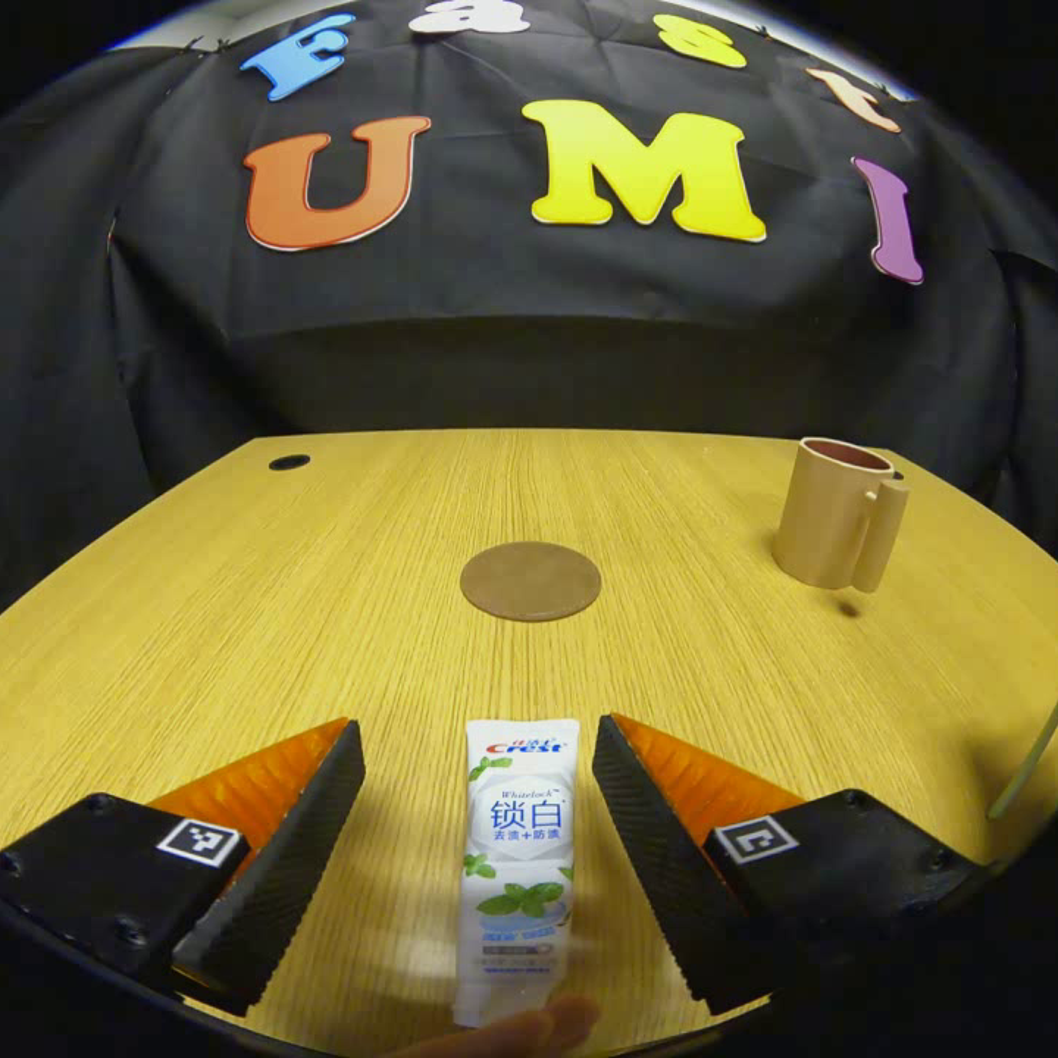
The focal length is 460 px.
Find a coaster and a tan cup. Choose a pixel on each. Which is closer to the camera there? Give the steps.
Coaster: at (526, 582), depth ~ 28.9 cm
Tan cup: at (847, 497), depth ~ 23.5 cm
Depths: 23.5 < 28.9
Answer: tan cup
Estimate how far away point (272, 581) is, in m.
0.29
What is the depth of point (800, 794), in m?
0.13
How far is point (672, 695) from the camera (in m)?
0.20
